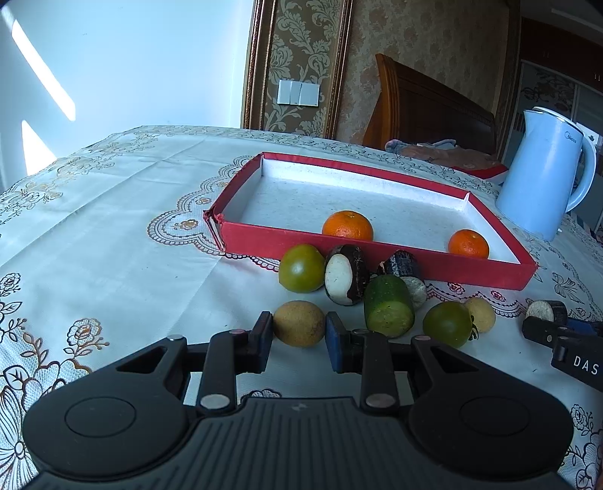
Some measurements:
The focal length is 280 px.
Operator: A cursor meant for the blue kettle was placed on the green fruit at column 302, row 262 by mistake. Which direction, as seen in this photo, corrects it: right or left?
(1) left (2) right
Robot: 2
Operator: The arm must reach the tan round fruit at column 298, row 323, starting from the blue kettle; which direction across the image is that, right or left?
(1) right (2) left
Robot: 2
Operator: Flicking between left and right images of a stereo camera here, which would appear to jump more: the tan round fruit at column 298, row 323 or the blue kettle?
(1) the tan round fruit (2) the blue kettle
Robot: 1
